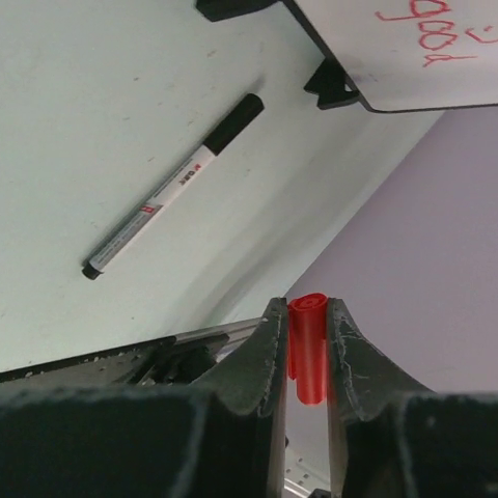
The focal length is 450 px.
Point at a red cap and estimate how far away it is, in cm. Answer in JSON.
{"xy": [307, 308], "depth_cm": 12.9}
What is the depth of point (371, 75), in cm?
29.4
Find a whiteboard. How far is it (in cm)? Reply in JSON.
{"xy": [433, 54], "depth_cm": 25.6}
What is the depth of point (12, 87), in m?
0.148
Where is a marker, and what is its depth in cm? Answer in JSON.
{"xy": [249, 106], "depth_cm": 25.9}
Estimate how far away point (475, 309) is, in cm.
77.5
